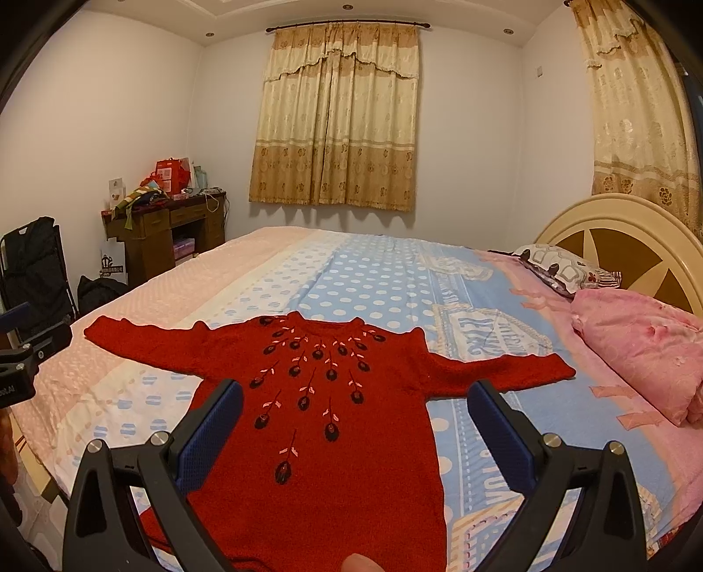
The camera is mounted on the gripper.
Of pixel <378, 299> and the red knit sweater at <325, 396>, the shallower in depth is the red knit sweater at <325, 396>.
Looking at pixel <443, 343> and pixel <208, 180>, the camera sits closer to pixel <443, 343>.
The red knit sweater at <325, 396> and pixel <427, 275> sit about 0.7 m from each other.
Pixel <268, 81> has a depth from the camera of 1.7 m.
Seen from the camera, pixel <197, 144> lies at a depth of 2.0 m.
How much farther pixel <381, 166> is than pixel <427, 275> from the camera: 1.0 m.
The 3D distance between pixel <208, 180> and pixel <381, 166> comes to 1.7 m.
